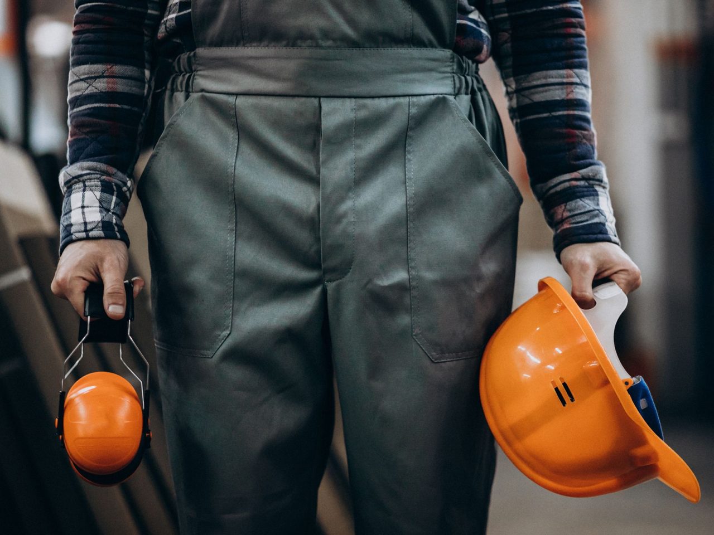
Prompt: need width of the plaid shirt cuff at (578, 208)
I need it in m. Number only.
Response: 0.085

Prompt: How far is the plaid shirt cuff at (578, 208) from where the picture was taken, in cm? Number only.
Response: 118.5

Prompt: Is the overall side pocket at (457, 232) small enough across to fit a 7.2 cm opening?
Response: no

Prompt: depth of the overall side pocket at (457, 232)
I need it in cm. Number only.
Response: 111.1

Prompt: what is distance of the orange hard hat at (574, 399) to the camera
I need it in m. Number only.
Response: 1.069

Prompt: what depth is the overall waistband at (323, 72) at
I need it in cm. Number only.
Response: 108.3

